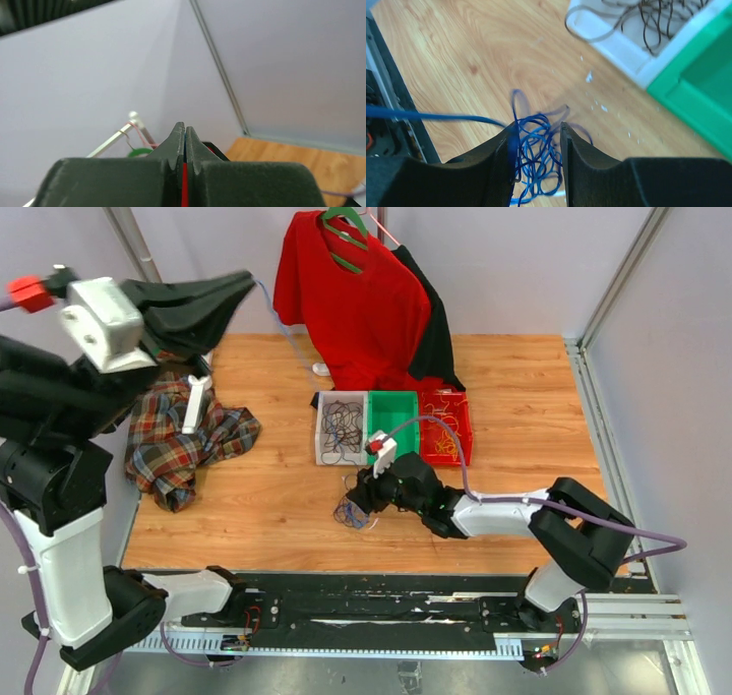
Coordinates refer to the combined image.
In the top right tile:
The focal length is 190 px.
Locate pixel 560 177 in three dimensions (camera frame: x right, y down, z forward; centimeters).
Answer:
(1.4, 8.3, 20.5)

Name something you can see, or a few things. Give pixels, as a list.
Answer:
- blue cables (536, 155)

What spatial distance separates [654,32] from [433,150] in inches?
13.13

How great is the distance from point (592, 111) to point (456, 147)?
190mm

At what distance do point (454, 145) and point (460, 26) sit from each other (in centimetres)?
20.2

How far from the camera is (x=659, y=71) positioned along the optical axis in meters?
0.16

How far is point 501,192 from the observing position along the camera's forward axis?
0.297ft

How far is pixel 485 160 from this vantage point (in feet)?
0.23

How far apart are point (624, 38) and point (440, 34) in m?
0.31

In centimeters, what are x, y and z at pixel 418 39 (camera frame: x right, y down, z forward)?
(-23.9, -11.7, 34.3)

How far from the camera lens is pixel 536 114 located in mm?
233

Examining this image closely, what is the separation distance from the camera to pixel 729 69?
18.2 centimetres

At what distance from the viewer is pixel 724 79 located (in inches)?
7.14

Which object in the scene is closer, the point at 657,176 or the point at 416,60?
the point at 657,176

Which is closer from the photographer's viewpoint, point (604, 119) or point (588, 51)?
point (604, 119)

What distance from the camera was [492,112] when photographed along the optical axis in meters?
0.25

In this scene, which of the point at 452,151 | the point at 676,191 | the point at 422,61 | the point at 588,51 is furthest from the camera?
the point at 422,61

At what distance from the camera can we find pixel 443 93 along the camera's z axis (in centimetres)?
29.0
